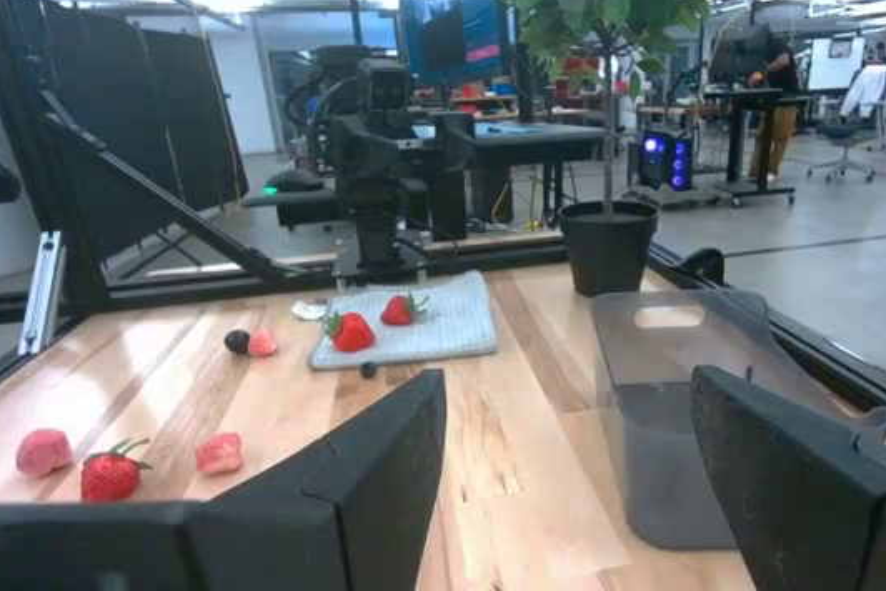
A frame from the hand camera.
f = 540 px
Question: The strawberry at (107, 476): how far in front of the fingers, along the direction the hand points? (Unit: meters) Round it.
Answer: approx. 0.18 meters

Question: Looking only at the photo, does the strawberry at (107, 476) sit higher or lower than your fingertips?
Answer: lower

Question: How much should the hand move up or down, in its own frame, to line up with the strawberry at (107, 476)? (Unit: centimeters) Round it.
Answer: down by 17 centimeters

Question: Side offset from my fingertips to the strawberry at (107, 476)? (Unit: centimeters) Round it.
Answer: left by 27 centimeters

